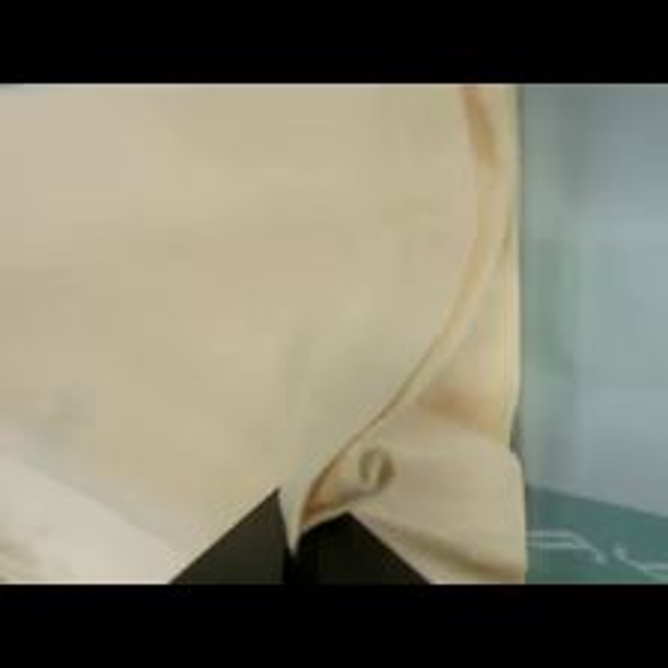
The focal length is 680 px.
<question>From where this photo was taken, how far away is point [538, 451] in centimeters? A rough figure will do. Just the number.</question>
<answer>20</answer>
<question>From where this photo was taken, how far away is point [657, 395] in centimeters? A rough figure will do. Just the number.</question>
<answer>18</answer>
<question>From where this photo was taken, how far away is point [603, 541] in centimeters? A rough figure will do. Just the number.</question>
<answer>20</answer>
<question>From where this photo was taken, how far away is point [642, 460] in centimeters? A rough figure will do. Just the number.</question>
<answer>19</answer>
